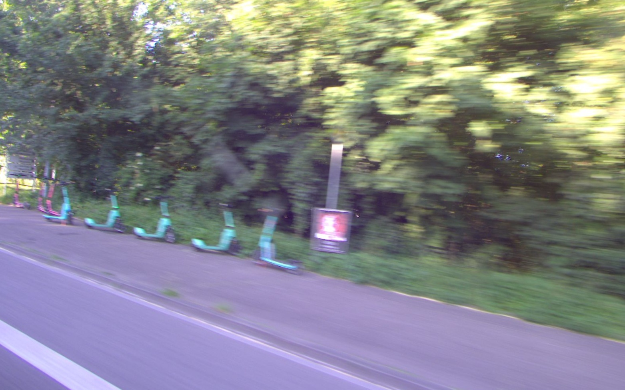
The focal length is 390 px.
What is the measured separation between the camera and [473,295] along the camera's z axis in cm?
673

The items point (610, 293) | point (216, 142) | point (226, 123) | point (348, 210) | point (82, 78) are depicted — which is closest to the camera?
point (610, 293)

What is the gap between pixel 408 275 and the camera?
7.25 metres

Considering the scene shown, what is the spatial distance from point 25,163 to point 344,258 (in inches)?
650

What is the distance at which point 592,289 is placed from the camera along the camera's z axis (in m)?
6.43

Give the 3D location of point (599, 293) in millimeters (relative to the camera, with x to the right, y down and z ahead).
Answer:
(4961, 1634, 6679)

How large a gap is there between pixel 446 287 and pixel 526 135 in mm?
2802

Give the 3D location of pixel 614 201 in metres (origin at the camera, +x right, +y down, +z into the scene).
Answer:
(4.85, 0.10, 6.27)

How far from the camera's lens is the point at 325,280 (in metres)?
7.53

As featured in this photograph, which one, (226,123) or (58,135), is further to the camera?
(58,135)

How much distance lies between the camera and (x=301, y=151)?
8.46m

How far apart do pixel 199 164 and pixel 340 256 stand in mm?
7543

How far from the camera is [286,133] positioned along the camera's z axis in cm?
1033

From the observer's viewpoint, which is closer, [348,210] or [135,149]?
[348,210]

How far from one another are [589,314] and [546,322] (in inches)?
24.7

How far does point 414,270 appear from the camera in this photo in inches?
302

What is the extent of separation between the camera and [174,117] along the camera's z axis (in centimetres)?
1371

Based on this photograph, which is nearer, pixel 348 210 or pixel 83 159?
pixel 348 210

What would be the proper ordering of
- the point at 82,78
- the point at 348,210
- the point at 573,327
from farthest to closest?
the point at 82,78 → the point at 348,210 → the point at 573,327

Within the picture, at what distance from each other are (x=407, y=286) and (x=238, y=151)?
7.30 m

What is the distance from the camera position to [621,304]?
6207 millimetres

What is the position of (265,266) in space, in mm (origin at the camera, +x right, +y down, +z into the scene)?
(-1000, 1457, 8327)

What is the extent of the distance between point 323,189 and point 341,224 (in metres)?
1.67
